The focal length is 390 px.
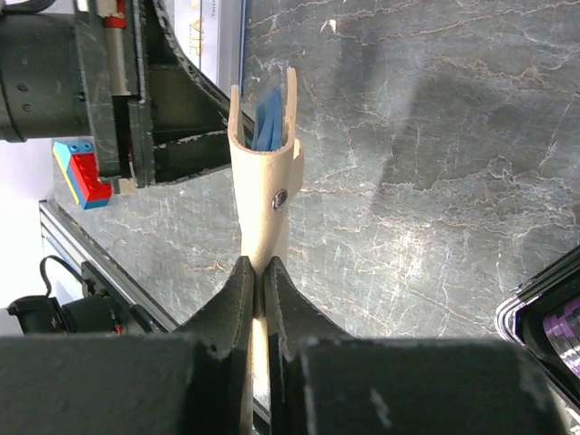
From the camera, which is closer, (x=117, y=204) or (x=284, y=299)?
(x=284, y=299)

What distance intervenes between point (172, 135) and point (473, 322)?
0.639 feet

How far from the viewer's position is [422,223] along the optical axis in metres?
0.235

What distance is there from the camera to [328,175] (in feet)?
0.891

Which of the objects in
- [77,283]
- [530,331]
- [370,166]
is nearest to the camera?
[530,331]

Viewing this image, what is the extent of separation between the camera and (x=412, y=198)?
0.236 metres

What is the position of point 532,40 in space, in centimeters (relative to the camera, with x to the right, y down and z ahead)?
(10.9, -8.0, 18.4)

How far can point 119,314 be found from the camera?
1.756 feet

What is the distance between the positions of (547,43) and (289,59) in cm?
15.2

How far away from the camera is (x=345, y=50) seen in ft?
0.802

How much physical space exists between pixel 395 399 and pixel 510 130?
0.657ft

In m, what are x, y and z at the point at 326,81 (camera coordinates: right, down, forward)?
(0.023, -0.089, 0.258)

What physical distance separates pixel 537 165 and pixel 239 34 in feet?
0.706

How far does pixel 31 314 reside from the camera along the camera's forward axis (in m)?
0.463

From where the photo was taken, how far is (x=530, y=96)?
18.8cm

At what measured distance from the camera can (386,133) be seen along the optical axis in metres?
0.238

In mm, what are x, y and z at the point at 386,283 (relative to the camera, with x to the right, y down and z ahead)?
(62, 43, 258)

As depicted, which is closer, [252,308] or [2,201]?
[252,308]

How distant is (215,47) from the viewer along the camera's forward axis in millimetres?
285

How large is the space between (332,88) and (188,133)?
10.2cm

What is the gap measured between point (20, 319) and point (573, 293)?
0.532 metres

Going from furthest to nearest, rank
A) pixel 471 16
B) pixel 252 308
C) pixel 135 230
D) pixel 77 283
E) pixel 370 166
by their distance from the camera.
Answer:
pixel 77 283 > pixel 135 230 > pixel 370 166 > pixel 471 16 > pixel 252 308

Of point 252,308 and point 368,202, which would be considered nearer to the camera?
point 252,308
